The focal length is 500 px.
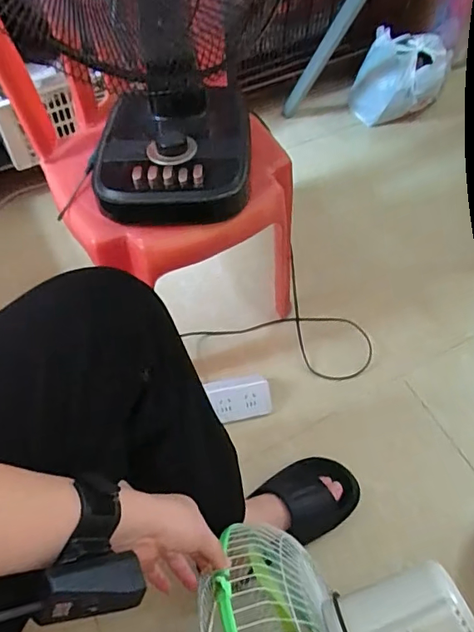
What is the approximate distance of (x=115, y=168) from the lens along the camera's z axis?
1.948 feet

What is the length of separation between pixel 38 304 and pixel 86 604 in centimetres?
22.5

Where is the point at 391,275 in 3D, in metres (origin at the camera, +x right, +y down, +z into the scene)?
(0.305, -0.080, 0.982)

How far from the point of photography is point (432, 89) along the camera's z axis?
3.727 ft

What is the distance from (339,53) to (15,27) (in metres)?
0.93

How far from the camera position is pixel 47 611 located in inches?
12.18

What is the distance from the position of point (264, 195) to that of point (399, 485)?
19.05 inches

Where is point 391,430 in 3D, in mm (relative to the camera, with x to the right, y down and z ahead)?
(253, 188, 814)

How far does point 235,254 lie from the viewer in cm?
95.7

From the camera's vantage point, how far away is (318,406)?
836 millimetres

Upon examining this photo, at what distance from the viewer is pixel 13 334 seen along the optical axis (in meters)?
0.40

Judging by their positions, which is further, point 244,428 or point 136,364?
point 244,428

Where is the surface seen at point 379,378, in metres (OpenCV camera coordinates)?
(0.249, 0.110, 0.867)

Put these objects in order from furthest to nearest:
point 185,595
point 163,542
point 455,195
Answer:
point 455,195 > point 185,595 > point 163,542

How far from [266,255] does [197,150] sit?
1.177ft

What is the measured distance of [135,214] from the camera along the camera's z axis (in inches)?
23.54

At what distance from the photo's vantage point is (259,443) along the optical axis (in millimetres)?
795

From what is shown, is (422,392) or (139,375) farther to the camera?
(422,392)

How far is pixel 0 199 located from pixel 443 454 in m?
0.96

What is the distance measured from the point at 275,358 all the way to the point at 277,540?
359 mm

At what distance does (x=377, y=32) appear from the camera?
117.8 cm

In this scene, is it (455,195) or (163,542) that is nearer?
(163,542)

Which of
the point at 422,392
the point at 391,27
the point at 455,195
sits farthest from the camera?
the point at 391,27
